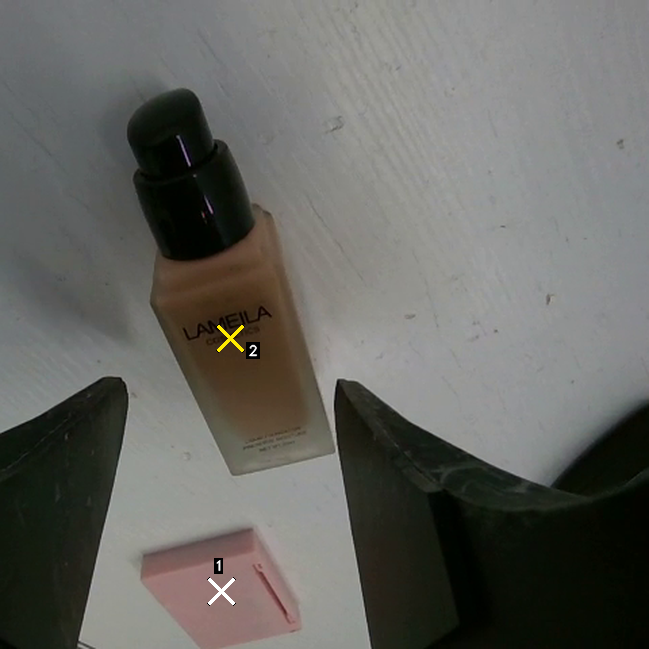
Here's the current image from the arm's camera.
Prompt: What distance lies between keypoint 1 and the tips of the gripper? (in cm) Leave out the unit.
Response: 13

